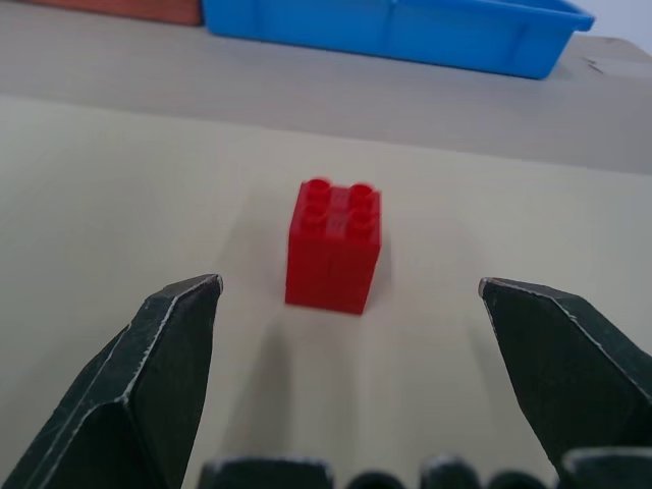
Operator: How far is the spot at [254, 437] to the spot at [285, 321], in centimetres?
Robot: Around 4.2 cm.
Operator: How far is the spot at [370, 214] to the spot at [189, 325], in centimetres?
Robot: Around 7.6 cm.
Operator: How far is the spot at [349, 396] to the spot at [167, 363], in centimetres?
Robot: Around 7.3 cm.
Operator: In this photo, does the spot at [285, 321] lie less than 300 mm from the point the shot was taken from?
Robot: yep
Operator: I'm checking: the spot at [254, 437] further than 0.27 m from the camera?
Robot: nope
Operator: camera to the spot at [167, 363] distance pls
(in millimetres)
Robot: Its depth is about 66 mm.
